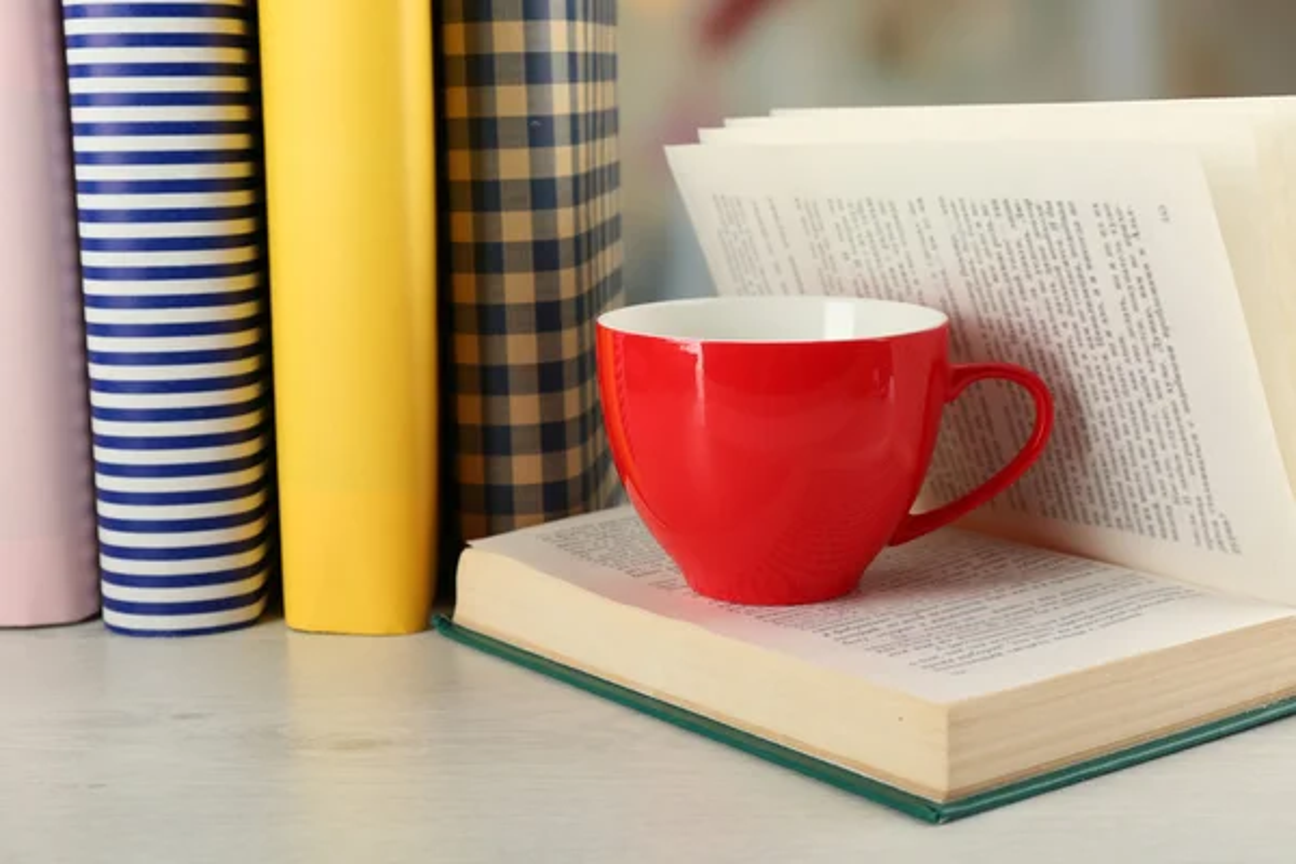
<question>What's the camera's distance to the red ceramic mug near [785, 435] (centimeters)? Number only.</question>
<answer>68.0</answer>
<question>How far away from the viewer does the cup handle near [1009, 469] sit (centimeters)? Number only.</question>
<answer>71.8</answer>
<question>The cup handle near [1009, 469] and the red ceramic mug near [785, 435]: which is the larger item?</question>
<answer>red ceramic mug</answer>
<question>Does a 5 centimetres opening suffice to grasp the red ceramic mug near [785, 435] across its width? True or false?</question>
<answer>False</answer>
